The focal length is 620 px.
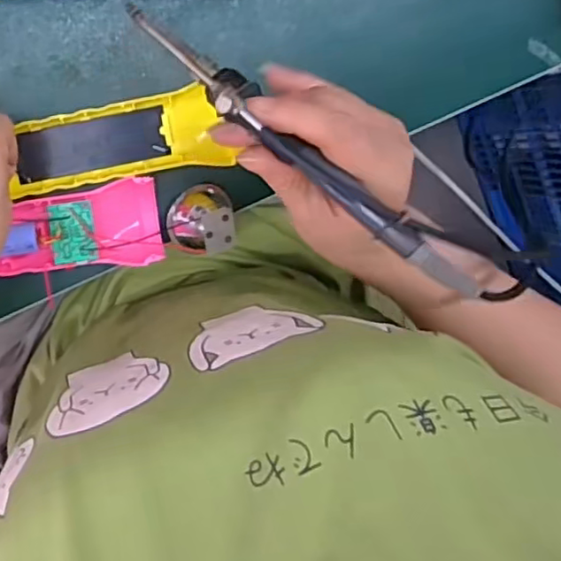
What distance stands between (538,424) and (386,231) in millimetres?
88

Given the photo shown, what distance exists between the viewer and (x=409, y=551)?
0.223 meters

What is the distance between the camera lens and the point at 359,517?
0.227m

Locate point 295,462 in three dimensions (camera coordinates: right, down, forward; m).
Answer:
(0.002, 0.062, 0.234)

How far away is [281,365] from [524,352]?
6.63 inches

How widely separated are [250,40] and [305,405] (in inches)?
8.90

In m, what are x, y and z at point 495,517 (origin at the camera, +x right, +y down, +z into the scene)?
(0.063, 0.073, 0.230)

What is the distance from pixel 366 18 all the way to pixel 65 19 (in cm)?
18.4

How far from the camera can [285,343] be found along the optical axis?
27.7 centimetres

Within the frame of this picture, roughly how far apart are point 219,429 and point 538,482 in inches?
4.16

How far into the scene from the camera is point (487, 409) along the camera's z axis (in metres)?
0.259

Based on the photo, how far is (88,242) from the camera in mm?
340

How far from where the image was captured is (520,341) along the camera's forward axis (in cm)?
38.1

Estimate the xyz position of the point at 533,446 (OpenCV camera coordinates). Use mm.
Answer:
(82, 55, 252)

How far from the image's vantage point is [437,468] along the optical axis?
240mm

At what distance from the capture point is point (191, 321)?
1.060 ft

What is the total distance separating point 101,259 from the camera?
0.345m
